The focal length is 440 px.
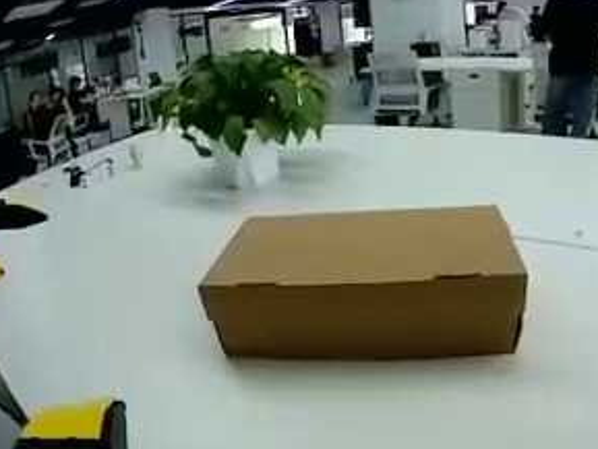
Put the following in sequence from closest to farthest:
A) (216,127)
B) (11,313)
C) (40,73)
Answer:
(11,313)
(216,127)
(40,73)

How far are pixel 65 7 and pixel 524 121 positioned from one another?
6.426 metres

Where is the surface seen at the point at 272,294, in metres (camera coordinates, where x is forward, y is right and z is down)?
(0.389, -0.025, 0.063)

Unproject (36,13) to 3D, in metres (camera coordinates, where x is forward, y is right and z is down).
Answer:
(5.113, -4.092, -3.031)

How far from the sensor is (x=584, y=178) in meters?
0.702

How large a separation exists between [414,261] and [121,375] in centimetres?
33.3

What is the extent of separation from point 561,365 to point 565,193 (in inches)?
17.58

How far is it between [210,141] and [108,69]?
6.218 metres

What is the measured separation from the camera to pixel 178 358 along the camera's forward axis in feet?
1.467

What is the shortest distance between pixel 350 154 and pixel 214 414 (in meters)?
0.806

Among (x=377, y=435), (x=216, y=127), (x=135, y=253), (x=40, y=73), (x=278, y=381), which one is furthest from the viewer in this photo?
(x=40, y=73)

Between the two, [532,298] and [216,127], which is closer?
[532,298]

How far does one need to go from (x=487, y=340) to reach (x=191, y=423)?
281 millimetres

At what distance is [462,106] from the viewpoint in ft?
10.365

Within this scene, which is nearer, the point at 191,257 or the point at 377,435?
the point at 377,435

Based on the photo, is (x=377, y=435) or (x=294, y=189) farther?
(x=294, y=189)

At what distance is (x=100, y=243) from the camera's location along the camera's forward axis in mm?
800

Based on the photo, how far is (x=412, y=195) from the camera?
2.500 feet

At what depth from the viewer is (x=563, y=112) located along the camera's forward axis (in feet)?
8.091

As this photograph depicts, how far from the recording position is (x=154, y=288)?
23.56 inches

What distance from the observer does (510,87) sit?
119.58 inches

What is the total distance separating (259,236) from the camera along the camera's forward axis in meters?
0.479

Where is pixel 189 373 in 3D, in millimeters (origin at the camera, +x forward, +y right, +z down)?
(423, -117, 151)
